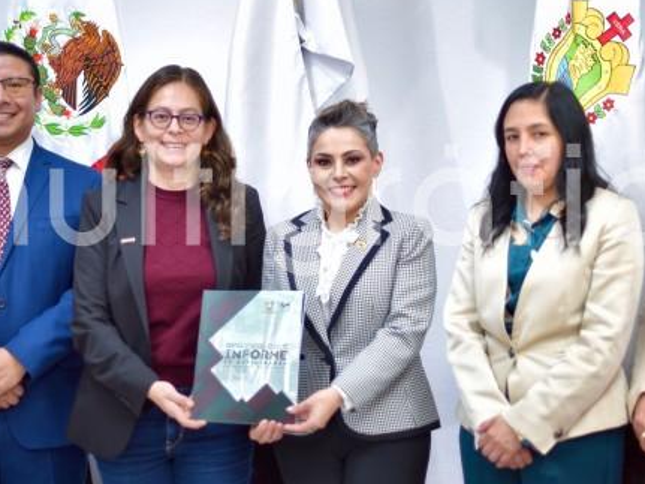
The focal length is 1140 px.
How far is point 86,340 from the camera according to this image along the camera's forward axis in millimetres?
2746

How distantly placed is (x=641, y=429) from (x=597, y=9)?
1332mm

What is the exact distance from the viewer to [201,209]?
282 centimetres

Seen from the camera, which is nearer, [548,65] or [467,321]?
[467,321]

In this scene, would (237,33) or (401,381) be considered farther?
(237,33)

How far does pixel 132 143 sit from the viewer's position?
9.43 feet

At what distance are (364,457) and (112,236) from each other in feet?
2.62

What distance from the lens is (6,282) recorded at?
2918 millimetres

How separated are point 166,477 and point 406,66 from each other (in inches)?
71.6

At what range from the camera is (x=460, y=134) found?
3979mm

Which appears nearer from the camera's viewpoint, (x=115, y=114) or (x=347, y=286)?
(x=347, y=286)

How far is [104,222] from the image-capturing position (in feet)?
9.17

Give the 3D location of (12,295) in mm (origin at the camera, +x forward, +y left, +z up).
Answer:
(2913, 783, -136)

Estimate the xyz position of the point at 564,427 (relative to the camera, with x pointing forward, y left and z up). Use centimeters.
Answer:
(254, -54, -41)

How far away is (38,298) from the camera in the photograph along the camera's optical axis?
9.60ft

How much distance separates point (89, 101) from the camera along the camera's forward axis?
3815 mm

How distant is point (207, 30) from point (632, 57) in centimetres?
163

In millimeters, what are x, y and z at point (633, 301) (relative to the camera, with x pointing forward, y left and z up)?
(2563, -701, -135)

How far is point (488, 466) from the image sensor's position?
2.62m

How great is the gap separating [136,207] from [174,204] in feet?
0.30

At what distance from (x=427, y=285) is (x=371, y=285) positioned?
5.8 inches
